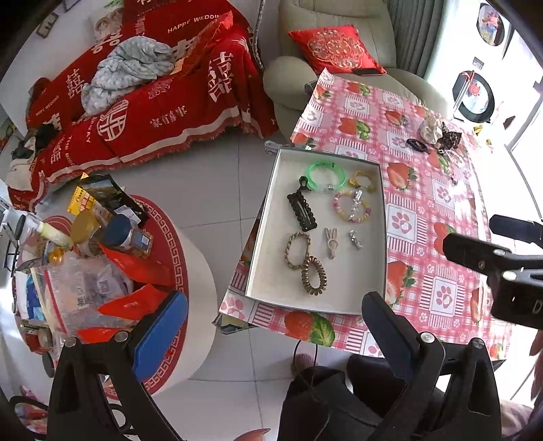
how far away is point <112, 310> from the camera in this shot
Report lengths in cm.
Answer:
33.0 centimeters
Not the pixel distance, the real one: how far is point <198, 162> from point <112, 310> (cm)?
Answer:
99.7 centimeters
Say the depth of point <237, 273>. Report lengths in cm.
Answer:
31.8 centimeters
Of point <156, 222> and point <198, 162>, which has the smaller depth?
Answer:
point <156, 222>
